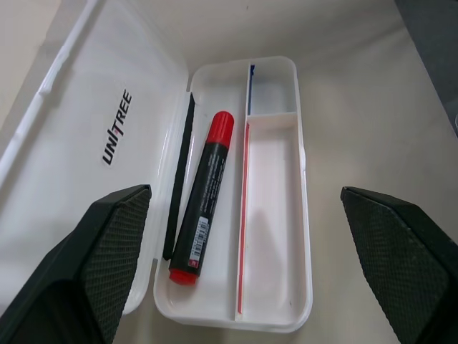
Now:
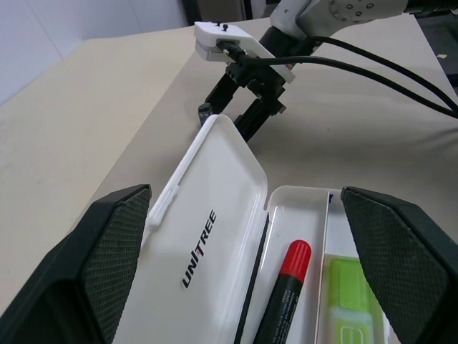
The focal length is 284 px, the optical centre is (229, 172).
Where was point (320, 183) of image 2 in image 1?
[242, 59]
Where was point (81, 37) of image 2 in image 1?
out of view
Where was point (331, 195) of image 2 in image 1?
[253, 66]
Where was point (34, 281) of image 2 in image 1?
on the gripper
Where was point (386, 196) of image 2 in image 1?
on the gripper
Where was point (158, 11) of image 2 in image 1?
out of view
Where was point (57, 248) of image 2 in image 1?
on the gripper
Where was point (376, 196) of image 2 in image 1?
on the gripper
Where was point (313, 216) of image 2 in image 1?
[237, 91]
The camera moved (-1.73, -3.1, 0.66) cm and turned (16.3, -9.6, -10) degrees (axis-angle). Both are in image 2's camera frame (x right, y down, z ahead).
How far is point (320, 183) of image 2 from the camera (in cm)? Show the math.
Match in image 1: (242, 59)
Lens distortion: small
Without the rotation = (242, 59) rotated by (-16.3, 9.6, 10) degrees = (300, 151)
Parallax in y = 151 - 183 = -32 px
Pixels from centre = 151 - 172 = -21 px
Depth = (focal length · move down - pixels from centre · move ahead) / parallax = (284 · (-3.1) - (-21) · 0.66) / (-32) = (-880.4 - (-13.86)) / (-32) = -866.54 / (-32) = 27.1 cm
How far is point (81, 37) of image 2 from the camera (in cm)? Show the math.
Match in image 1: out of view, so can't triangulate
Depth ≈ 67.9 cm
